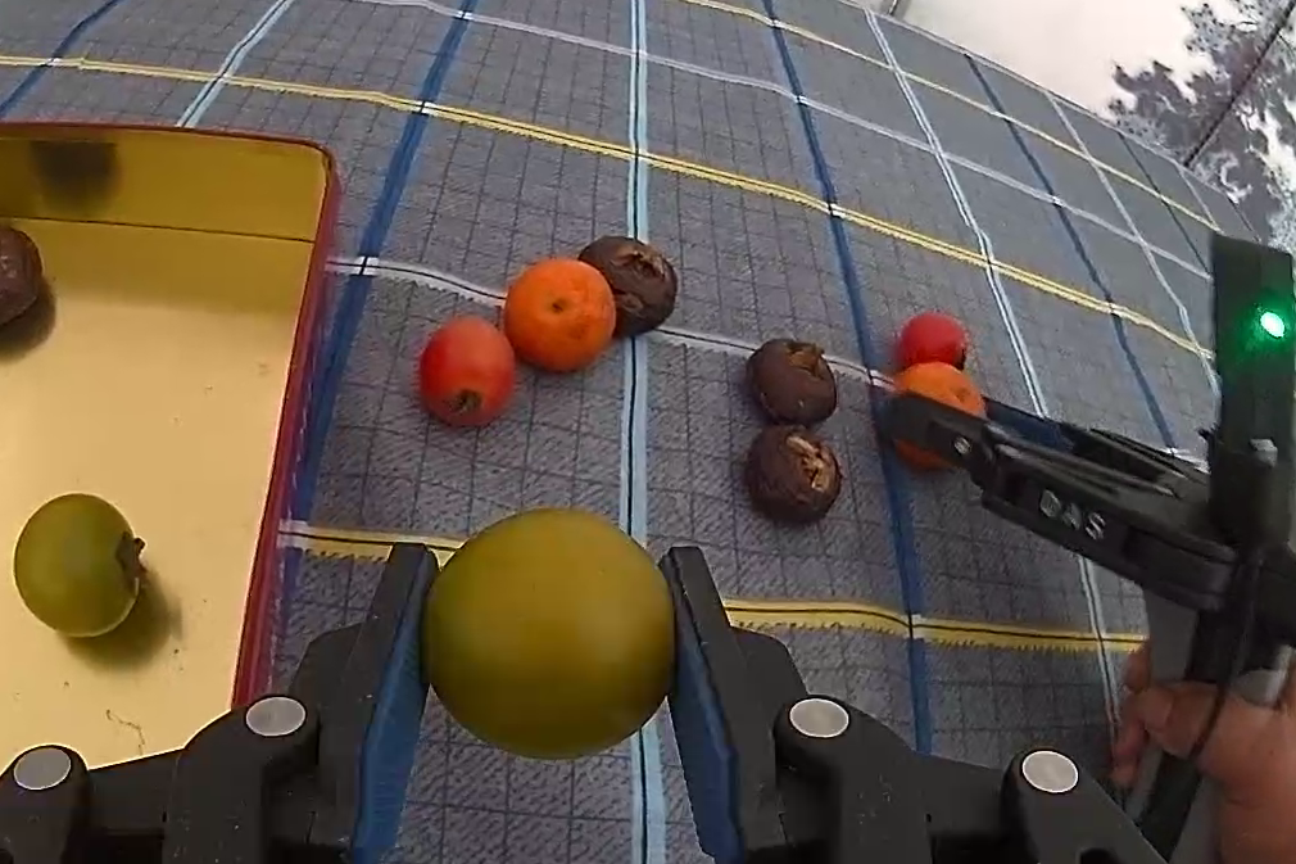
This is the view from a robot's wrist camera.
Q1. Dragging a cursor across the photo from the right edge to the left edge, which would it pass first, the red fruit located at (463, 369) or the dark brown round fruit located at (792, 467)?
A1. the dark brown round fruit

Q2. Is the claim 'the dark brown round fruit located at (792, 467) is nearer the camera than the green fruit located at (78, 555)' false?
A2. yes

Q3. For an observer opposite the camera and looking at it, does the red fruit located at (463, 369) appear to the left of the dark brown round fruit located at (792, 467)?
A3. no

